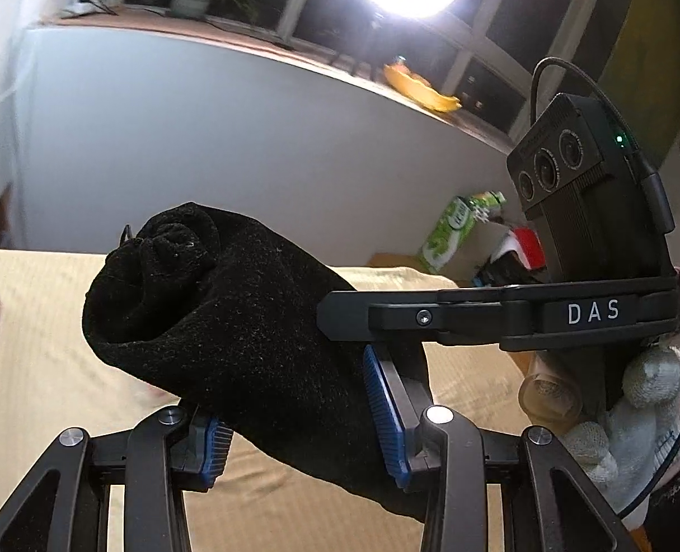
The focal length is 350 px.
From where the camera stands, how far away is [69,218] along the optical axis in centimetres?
55.5

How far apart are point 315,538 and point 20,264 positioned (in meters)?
0.372

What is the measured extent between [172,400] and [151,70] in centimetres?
52.0

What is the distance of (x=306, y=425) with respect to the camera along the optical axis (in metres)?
0.087

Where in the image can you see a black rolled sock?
(222, 303)

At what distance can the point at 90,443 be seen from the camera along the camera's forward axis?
0.198 feet

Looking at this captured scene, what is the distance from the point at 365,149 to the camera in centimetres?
72.9

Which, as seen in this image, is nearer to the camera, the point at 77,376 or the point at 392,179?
the point at 77,376

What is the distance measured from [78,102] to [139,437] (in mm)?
630

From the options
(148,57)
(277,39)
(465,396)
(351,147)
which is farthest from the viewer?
(277,39)

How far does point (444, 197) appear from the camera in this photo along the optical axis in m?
0.935

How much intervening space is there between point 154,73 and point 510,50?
1.778m

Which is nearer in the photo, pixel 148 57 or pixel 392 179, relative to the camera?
pixel 148 57

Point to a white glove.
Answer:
(648, 404)

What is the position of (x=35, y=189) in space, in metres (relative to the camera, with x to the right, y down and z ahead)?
(-0.602, -0.168, 0.476)

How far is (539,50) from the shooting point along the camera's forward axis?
142.7cm

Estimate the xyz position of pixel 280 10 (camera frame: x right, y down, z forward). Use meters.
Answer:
(-0.190, -0.961, 0.974)

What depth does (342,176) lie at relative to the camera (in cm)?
76.1

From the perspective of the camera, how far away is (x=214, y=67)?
1.591 ft
